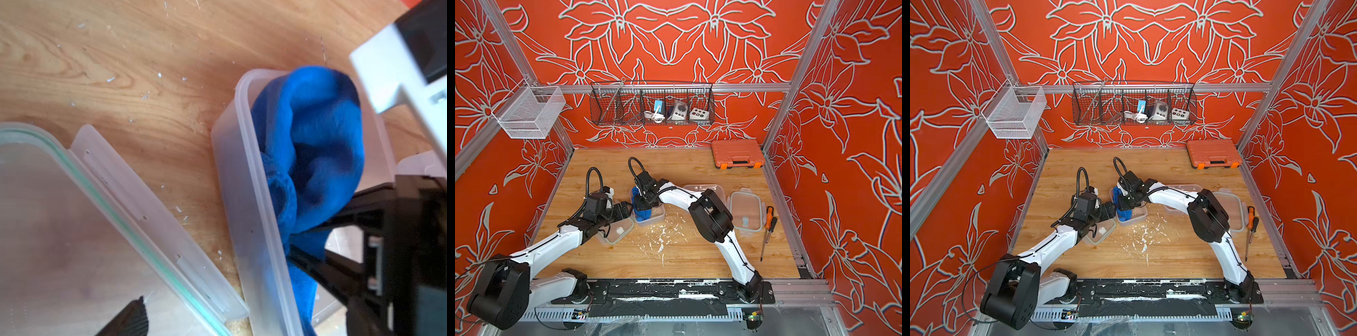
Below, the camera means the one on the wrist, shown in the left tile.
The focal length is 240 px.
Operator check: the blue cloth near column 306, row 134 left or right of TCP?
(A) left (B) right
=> (B) right
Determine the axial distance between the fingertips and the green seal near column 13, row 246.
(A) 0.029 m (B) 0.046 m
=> (A) 0.029 m
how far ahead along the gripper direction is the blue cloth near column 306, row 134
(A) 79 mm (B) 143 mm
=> (A) 79 mm
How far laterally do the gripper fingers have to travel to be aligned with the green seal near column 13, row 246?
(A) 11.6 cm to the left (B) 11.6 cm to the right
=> (A) 11.6 cm to the left
